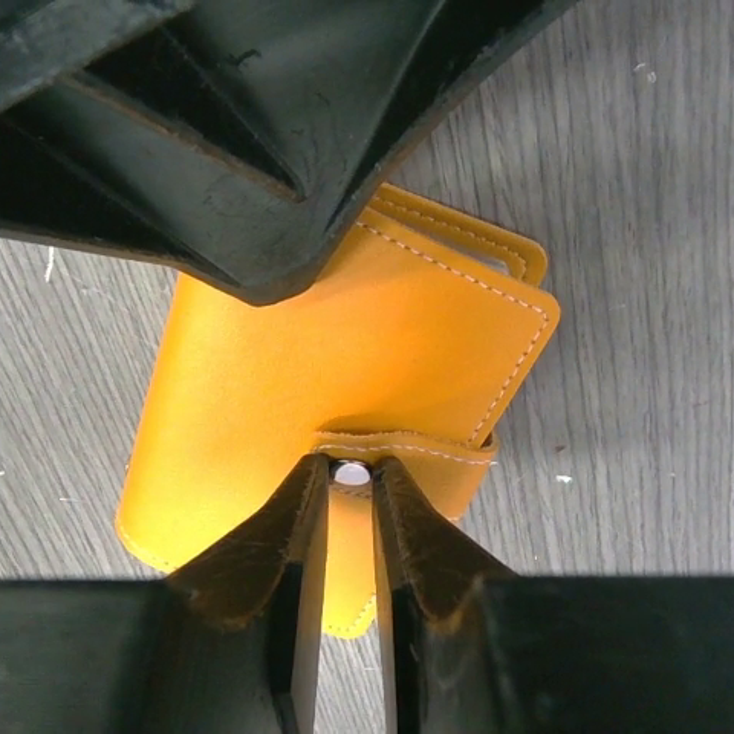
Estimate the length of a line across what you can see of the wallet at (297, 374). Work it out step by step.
Physical span ~ 9.1 cm
Opposite edges: (145, 401), (552, 330)
Span in pixels = sqrt((552 - 145)**2 + (401 - 330)**2) = 413 px
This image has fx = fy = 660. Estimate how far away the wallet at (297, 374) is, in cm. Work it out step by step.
Depth = focal length * physical span / span in pixels = 660 * 9.1 / 413 = 14.5 cm
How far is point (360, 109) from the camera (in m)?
0.080
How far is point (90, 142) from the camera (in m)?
0.077
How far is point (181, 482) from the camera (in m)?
0.154
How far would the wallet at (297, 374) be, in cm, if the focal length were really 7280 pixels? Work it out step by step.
Depth = focal length * physical span / span in pixels = 7280 * 9.1 / 413 = 160.4 cm
